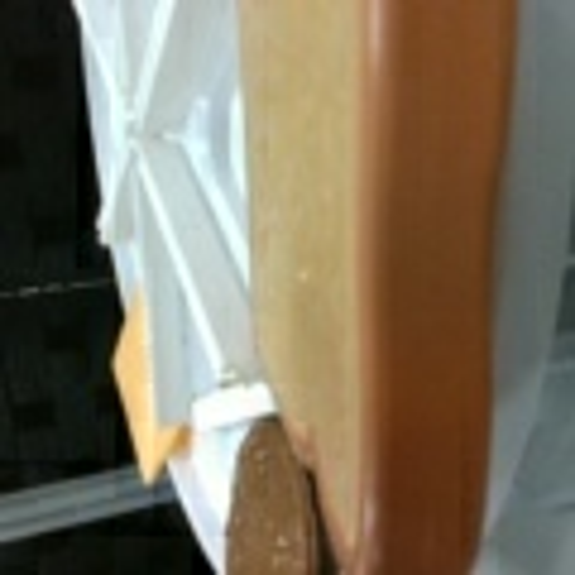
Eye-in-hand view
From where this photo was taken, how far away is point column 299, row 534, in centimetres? 15.2 centimetres
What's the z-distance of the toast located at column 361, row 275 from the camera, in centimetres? 6.9 centimetres
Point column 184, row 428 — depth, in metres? 0.268 metres
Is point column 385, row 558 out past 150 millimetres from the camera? no
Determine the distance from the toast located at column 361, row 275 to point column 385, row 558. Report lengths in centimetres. 2.9 centimetres
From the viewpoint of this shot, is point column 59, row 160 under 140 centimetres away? yes
